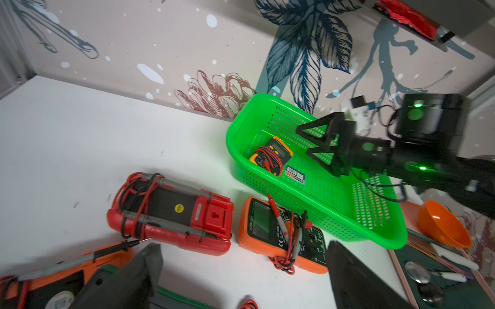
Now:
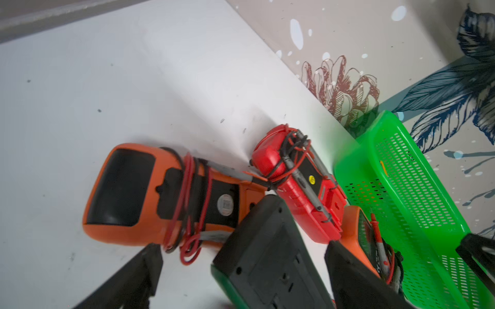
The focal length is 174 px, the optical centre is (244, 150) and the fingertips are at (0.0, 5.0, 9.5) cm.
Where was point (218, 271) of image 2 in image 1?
out of view
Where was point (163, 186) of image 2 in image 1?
out of view
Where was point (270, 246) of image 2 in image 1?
out of view
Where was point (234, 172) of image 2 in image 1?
[61, 265]
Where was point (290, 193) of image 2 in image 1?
[157, 235]
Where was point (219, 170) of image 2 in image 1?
[40, 275]
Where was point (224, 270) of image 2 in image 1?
out of view
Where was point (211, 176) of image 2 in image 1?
[27, 289]
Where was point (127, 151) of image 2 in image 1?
out of view
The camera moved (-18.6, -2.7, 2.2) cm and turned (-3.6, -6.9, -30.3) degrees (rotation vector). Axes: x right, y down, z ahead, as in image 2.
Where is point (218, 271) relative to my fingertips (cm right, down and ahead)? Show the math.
In image 1: out of view, so can't triangulate
Estimated depth ≈ 12.9 cm
Right of the camera ≈ -1.9 cm
Down from the camera ≈ 8.4 cm
Offset = (right, down, depth) - fingertips = (-1.9, 8.4, 12.9) - (0.0, 5.0, 9.5) = (-1.9, 3.4, 3.4) cm
Between the fingers? no
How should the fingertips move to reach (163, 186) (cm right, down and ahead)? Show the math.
In image 1: out of view, so can't triangulate
Estimated depth ≈ 14.8 cm
Right of the camera ≈ -6.9 cm
Down from the camera ≈ 2.9 cm
Offset = (right, down, depth) - fingertips = (-6.9, 2.9, 14.8) - (0.0, 5.0, 9.5) = (-6.9, -2.1, 5.3) cm
Between the fingers? no
